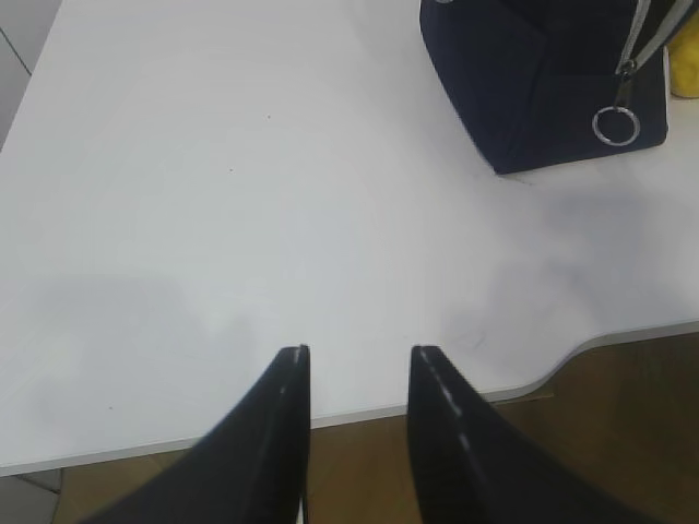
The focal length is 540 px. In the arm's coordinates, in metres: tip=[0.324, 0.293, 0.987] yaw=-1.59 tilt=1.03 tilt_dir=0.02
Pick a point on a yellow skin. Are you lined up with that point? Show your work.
Yellow skin: pixel (685, 43)
Going straight down, the gripper lands: below the image
Offset right in the image: about 0.233 m
Offset up in the image: about 0.316 m
Image right, in the arm's axes = (cos(yaw), sin(yaw)) = (cos(-1.59), sin(-1.59)) = (-0.019, -1.000)
Image up, in the arm's axes = (-sin(yaw), cos(yaw)) = (1.000, -0.019)
Move = offset right * image right + offset up * image up = 0.233 * (-0.019, -1.000) + 0.316 * (1.000, -0.019) = (0.312, -0.239) m
New position = tip + move = (0.324, 0.293) + (0.312, -0.239) = (0.636, 0.054) m
Distance to move = sqrt(0.312^2 + (-0.239)^2) = 0.393 m
Lined up (within 0.02 m)? 0.393 >= 0.02, so no
